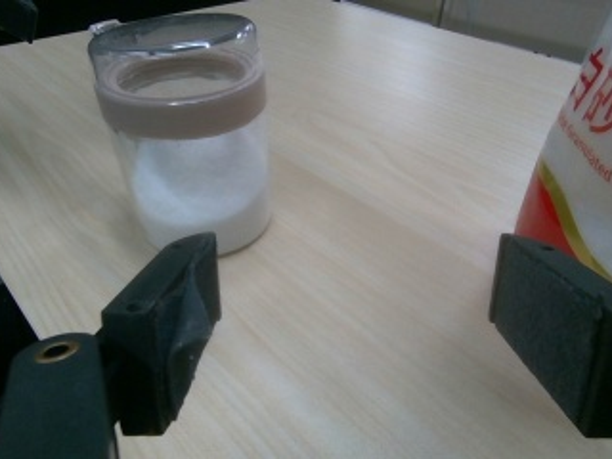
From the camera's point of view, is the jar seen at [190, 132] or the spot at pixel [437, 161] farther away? The spot at pixel [437, 161]
